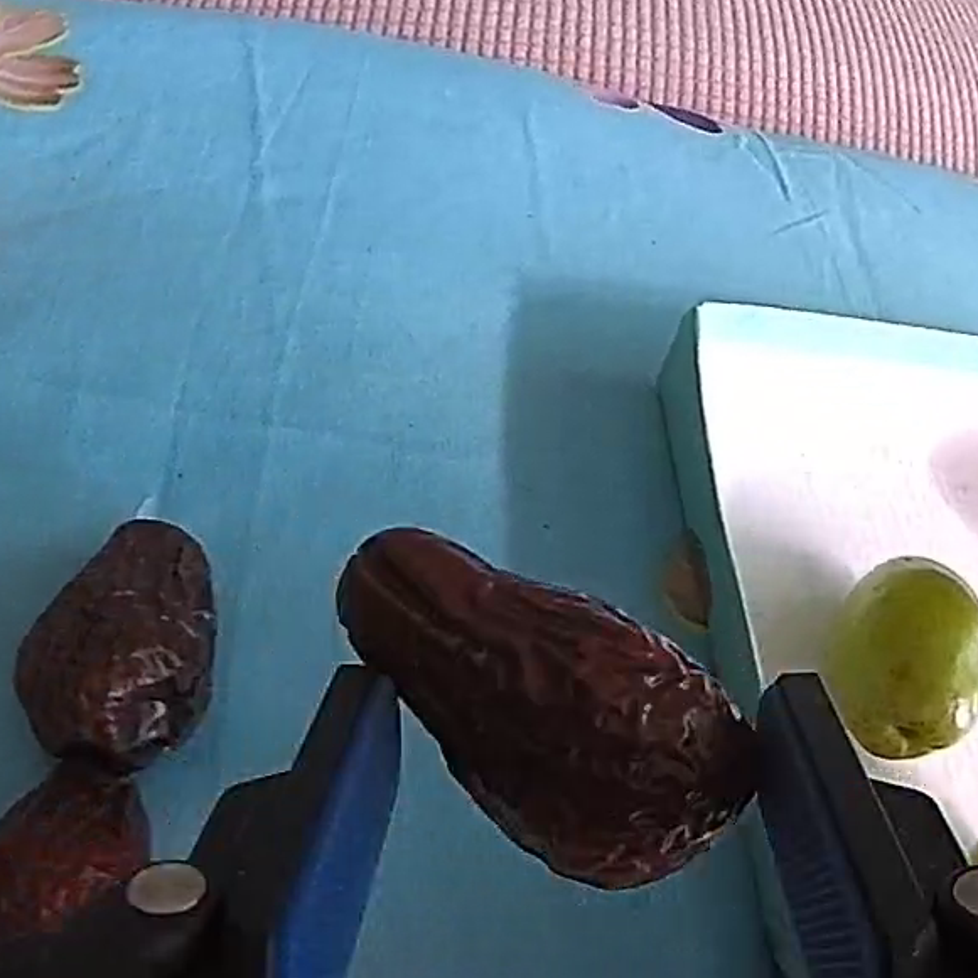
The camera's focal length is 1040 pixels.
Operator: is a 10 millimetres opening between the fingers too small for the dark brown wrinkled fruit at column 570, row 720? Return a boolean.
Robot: True
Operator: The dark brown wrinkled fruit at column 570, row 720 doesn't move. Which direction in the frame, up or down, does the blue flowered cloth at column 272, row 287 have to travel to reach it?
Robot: down
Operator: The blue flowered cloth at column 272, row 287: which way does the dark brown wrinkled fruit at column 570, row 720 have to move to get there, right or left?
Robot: left
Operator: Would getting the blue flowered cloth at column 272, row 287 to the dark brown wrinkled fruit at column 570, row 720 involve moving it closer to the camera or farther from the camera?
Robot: closer
